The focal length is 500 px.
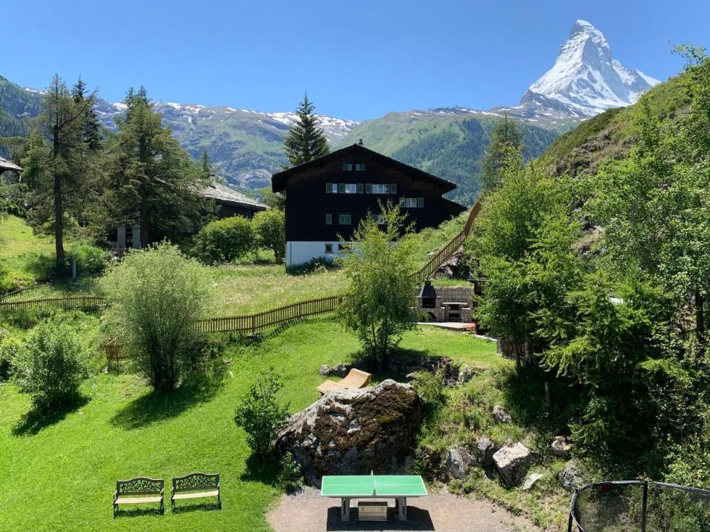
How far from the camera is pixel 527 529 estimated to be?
1316 cm

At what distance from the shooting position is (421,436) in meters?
17.1

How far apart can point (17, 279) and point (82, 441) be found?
77.2 feet

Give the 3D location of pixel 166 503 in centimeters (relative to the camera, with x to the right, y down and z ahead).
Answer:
(-563, 713, 1481)

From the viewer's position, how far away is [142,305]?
75.3 ft

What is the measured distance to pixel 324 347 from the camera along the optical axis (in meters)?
25.0

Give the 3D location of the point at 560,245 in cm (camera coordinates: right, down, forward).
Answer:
(697, -68, 1702)

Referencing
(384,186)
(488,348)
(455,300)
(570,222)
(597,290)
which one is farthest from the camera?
(384,186)

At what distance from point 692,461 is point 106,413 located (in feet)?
71.4

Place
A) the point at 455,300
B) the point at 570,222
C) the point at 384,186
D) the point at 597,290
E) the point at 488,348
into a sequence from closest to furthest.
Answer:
the point at 597,290 → the point at 570,222 → the point at 488,348 → the point at 455,300 → the point at 384,186

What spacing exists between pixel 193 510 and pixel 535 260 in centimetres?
1384

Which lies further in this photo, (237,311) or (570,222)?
(237,311)

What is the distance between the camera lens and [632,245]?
1598cm

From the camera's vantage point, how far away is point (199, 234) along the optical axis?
51.1m

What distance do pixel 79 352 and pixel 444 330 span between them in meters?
18.4

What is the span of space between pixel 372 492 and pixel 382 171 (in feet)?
115

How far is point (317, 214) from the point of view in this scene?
148 ft

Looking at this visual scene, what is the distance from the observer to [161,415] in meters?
20.9

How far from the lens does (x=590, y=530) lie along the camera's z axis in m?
6.33

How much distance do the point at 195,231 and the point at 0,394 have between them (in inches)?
1255

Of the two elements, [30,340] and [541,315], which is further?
[30,340]

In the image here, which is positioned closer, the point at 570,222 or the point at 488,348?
the point at 570,222

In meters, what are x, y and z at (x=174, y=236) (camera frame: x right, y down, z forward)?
(-18.19, -2.96, 50.91)
